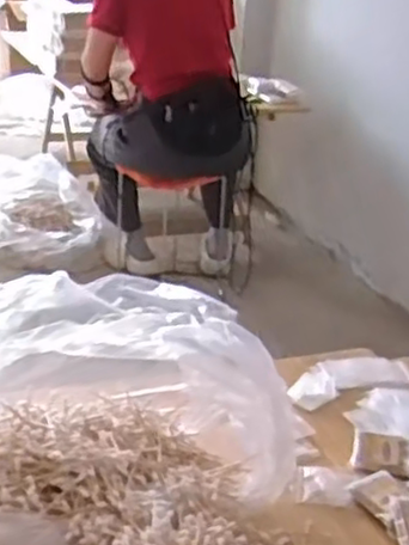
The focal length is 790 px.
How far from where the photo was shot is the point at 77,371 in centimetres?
99.6

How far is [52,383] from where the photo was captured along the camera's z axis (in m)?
0.98

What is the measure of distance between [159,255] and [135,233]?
0.11 metres

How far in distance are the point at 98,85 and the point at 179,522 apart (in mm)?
1722

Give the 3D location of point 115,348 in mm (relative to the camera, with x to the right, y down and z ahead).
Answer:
(-95, 81, 840)

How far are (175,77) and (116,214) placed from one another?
533 millimetres

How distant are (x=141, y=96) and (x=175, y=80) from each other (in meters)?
0.10

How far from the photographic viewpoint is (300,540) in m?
0.81

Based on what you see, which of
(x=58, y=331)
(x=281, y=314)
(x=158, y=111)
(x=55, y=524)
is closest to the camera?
(x=55, y=524)

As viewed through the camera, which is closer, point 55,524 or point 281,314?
point 55,524

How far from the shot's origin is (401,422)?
1.00m

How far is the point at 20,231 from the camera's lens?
2.55 m

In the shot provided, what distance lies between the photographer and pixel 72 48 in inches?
109.72

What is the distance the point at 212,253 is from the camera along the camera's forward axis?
266.6cm

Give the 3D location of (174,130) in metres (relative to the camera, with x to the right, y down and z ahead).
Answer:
(-0.081, -0.371, 2.179)

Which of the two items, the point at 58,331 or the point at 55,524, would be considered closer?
the point at 55,524

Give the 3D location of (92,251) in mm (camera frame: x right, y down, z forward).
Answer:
(-362, -64, 2600)

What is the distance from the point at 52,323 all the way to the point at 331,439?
38.3 centimetres

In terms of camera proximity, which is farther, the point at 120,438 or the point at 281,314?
the point at 281,314

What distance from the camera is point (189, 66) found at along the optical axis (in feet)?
6.97

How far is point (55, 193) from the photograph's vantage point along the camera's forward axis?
2.86m

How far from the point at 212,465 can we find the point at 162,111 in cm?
141.5

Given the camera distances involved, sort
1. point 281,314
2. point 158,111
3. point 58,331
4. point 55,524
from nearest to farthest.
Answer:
point 55,524
point 58,331
point 158,111
point 281,314
